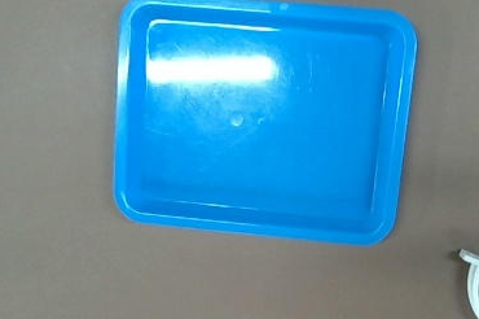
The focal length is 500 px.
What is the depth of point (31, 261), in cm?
64.5
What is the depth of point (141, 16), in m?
0.568
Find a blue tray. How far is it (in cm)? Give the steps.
Location: (263, 226)
Endpoints: (116, 104), (406, 131)
Apparent size = sqrt((406 - 116)^2 + (131 - 104)^2) = 291 px
Actual size ≈ 33.4 cm
Depth = focal length * actual size / apparent size = 500 * 33.4 / 291 = 57.4 cm
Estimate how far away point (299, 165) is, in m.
0.604
